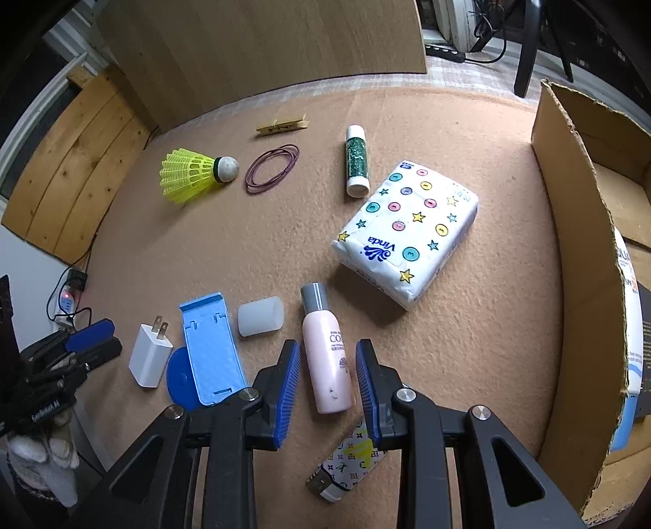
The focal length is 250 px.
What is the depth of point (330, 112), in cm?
21.6
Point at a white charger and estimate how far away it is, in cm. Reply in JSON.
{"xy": [152, 348], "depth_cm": 17.1}
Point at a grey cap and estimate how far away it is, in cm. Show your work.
Pixel: (313, 292)
Opposite edges: (311, 282), (316, 310)
Span in the image = √((316 - 311)² + (310 - 282)²) = 28 px
Real span ≈ 1.6 cm
Distance = focal length × real span / span in the image = 250 × 1.6 / 28 = 14.3 cm
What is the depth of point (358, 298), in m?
0.146
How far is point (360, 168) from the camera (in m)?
0.160
